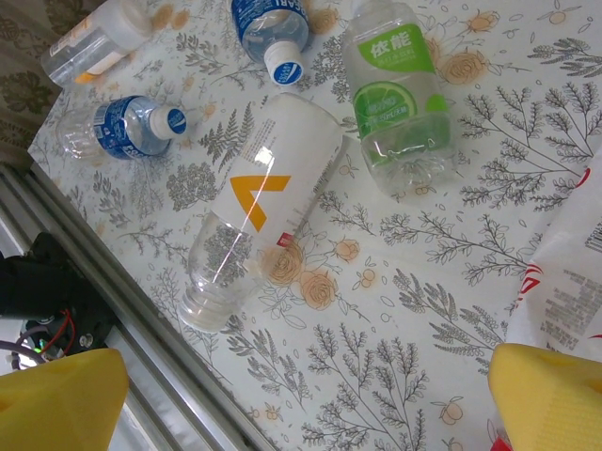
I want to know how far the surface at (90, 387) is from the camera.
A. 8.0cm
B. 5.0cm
A.

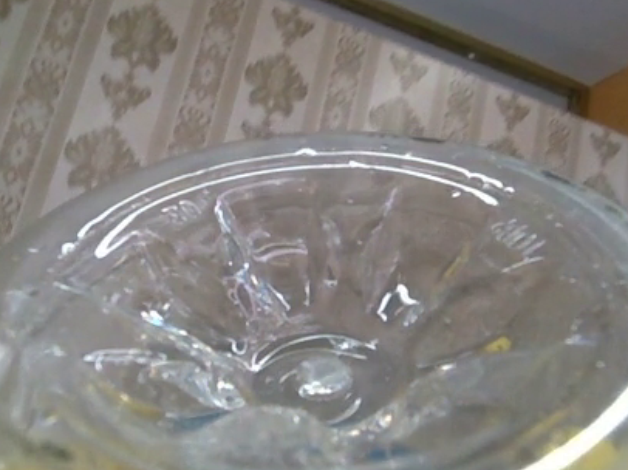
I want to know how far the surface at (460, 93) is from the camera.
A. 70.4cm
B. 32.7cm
A.

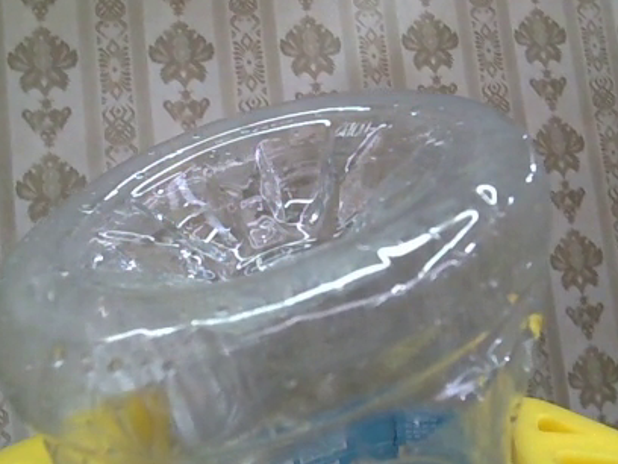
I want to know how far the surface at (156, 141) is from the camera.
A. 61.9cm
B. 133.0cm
A.

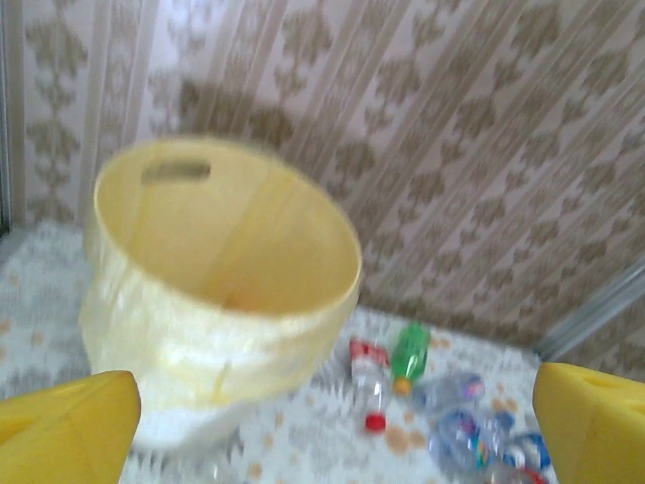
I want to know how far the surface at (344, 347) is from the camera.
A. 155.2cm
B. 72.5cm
B.

